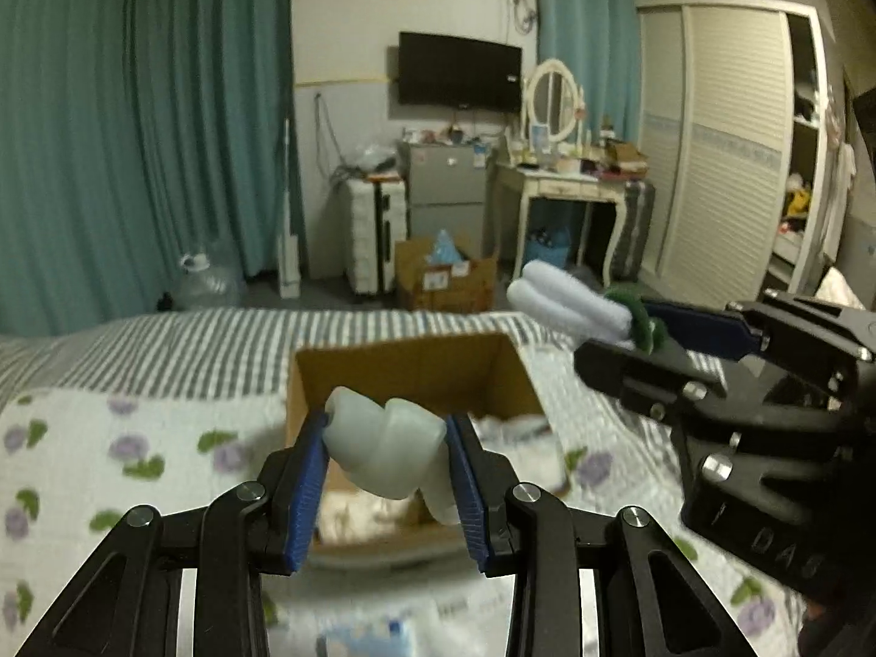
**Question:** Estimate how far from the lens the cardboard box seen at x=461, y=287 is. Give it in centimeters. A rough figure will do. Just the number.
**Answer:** 158

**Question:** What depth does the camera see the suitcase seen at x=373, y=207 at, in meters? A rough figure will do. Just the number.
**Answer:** 1.63

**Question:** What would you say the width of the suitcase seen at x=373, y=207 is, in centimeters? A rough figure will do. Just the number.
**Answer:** 29

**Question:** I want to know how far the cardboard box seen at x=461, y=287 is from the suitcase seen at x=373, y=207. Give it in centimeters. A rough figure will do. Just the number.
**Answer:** 53

